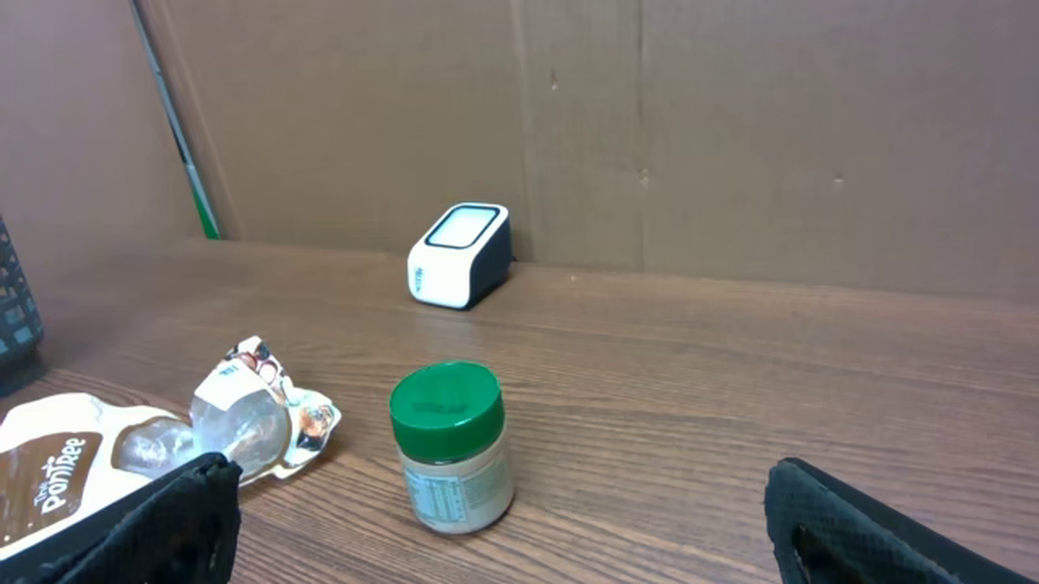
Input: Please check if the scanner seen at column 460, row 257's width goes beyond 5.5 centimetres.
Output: yes
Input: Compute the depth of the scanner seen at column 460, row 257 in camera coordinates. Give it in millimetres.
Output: 585 millimetres
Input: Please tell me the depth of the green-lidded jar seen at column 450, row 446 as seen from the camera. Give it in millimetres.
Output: 287 millimetres
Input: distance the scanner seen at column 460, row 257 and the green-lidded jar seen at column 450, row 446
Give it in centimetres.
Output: 32.3 centimetres
